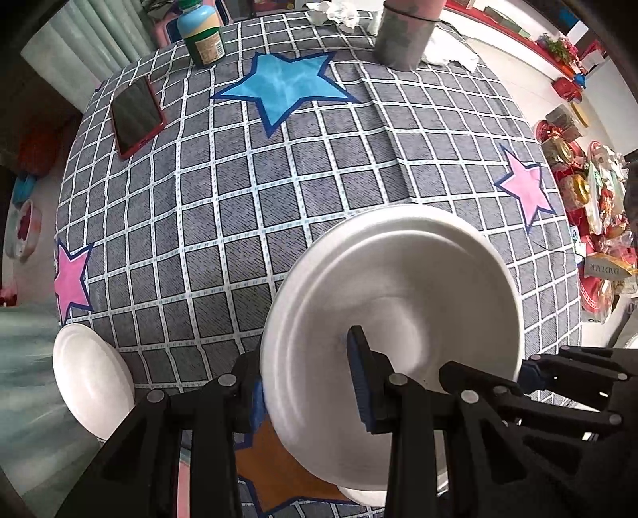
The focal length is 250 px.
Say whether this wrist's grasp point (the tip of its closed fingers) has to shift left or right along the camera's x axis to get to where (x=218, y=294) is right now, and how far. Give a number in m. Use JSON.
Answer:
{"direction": "left", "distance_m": 0.089}

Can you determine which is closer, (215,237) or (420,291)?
(420,291)

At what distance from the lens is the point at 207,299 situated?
0.21 metres

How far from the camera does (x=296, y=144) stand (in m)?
0.22

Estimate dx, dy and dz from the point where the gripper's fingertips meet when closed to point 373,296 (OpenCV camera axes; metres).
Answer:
(0.033, -0.017, 0.005)

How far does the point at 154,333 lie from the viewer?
207mm

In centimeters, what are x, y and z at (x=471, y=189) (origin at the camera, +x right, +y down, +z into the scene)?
(17.7, -8.6, 22.6)

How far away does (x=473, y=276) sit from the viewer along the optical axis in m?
0.12

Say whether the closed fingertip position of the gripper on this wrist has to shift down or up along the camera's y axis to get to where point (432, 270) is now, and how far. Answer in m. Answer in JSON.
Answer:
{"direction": "up", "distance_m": 0.032}

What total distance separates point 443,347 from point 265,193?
19.7cm

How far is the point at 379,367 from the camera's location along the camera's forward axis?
0.281ft

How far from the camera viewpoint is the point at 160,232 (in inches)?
8.55

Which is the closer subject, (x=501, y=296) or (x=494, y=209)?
(x=501, y=296)

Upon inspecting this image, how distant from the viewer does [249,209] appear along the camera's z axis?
22.0 cm

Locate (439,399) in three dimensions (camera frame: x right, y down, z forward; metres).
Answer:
(0.043, 0.046, 0.067)

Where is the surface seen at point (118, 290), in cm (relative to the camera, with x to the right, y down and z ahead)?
(-22.5, 2.8, 21.1)

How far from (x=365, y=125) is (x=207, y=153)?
0.17m

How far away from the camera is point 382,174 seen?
222mm

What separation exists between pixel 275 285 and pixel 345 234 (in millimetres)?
127

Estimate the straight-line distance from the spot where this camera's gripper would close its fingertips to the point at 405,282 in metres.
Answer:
0.06

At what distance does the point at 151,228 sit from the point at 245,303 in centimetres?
13.6

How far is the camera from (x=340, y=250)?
101 mm

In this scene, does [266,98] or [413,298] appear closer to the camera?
[413,298]

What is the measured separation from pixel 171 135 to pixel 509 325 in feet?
1.19

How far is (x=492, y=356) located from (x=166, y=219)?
0.989 ft
